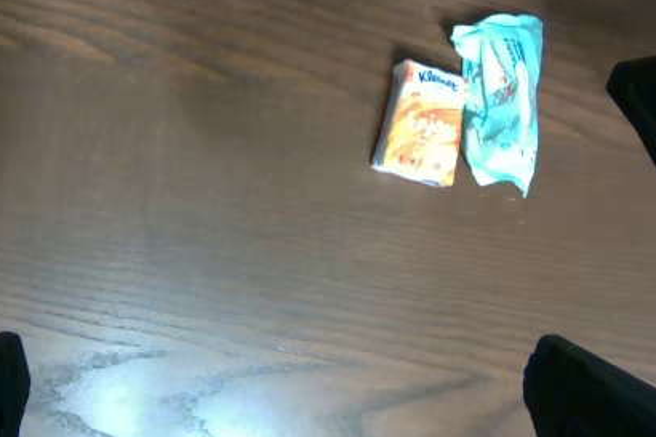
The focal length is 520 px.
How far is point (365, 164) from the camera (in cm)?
36.1
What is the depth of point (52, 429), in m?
0.324
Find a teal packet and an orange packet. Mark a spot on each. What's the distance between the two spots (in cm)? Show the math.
Teal packet: pixel (498, 44), depth ~ 33.7 cm
Orange packet: pixel (420, 138), depth ~ 33.3 cm
Offset in the image plane ~ 8.1 cm
Depth offset = 33.7 - 33.3 = 0.4 cm
Total distance = sqrt(offset in the image plane**2 + depth offset**2) = sqrt(8.1**2 + 0.4**2) = 8.1 cm
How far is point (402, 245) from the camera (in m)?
0.362
